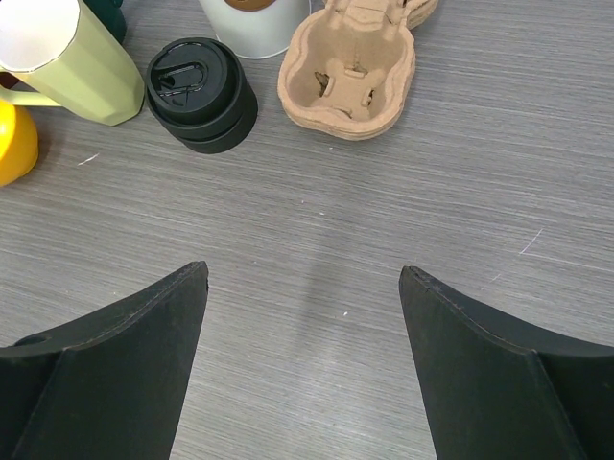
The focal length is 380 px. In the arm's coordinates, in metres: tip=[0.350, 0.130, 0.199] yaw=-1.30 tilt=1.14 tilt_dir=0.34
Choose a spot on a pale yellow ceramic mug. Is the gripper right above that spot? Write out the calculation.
Pale yellow ceramic mug: pixel (56, 47)
Where the gripper would land: (337, 305)
Gap right in the image ≈ -0.205 m
Gap up in the image ≈ 0.188 m
Image right, in the arm's axes = (cos(yaw), sin(yaw)) = (cos(-1.30), sin(-1.30)) = (0.267, -0.964)
Image up, in the arm's axes = (-sin(yaw), cos(yaw)) = (0.964, 0.267)
Move = gap right * image right + gap up * image up = -0.205 * (0.267, -0.964) + 0.188 * (0.964, 0.267) = (0.126, 0.248) m
Goal = tip + move = (0.350, 0.130) + (0.126, 0.248) = (0.476, 0.378) m
Distance to move = sqrt(0.126^2 + 0.248^2) = 0.278 m
Lined up (within 0.02 m)? 0.278 >= 0.02, so no
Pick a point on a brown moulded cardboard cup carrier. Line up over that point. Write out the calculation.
Brown moulded cardboard cup carrier: pixel (348, 66)
Where the gripper would land: (337, 305)
Gap right in the image ≈ 0.016 m
Gap up in the image ≈ 0.214 m
Image right, in the arm's axes = (cos(yaw), sin(yaw)) = (cos(-1.30), sin(-1.30)) = (0.267, -0.964)
Image up, in the arm's axes = (-sin(yaw), cos(yaw)) = (0.964, 0.267)
Move = gap right * image right + gap up * image up = 0.016 * (0.267, -0.964) + 0.214 * (0.964, 0.267) = (0.211, 0.042) m
Goal = tip + move = (0.350, 0.130) + (0.211, 0.042) = (0.561, 0.172) m
Distance to move = sqrt(0.211^2 + 0.042^2) = 0.215 m
Lined up before moving (within 0.02 m)? 0.215 >= 0.02, so no
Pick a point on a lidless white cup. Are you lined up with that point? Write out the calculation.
Lidless white cup: pixel (259, 34)
Where the gripper would land: (337, 305)
Gap right in the image ≈ -0.068 m
Gap up in the image ≈ 0.249 m
Image right, in the arm's axes = (cos(yaw), sin(yaw)) = (cos(-1.30), sin(-1.30)) = (0.267, -0.964)
Image up, in the arm's axes = (-sin(yaw), cos(yaw)) = (0.964, 0.267)
Move = gap right * image right + gap up * image up = -0.068 * (0.267, -0.964) + 0.249 * (0.964, 0.267) = (0.222, 0.132) m
Goal = tip + move = (0.350, 0.130) + (0.222, 0.132) = (0.572, 0.262) m
Distance to move = sqrt(0.222^2 + 0.132^2) = 0.258 m
Lined up (within 0.02 m)? 0.258 >= 0.02, so no
